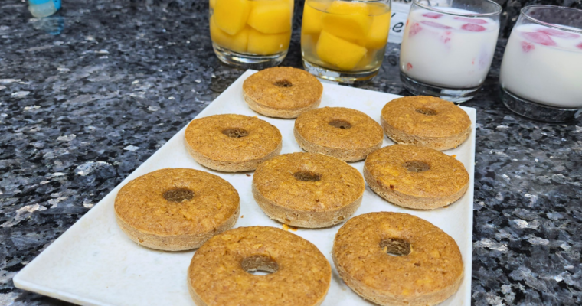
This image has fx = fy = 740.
How wide must the gripper open to fit around the white milk in glass at (448, 48)? Reply in plain English.
About 75 mm across.
What does the crumbly donut top at (403, 268) measure lengthwise? Reply in plain English.
It's about 74 mm long.
Guess the length of the yellow mango cube at (338, 51). Reply in plain English.
I make the yellow mango cube at (338, 51) about 38 mm.
In terms of depth, which comes first from the camera: the crumbly donut top at (403, 268) or the yellow mango cube at (338, 51)? Reply in plain English.
It looks like the crumbly donut top is nearer.
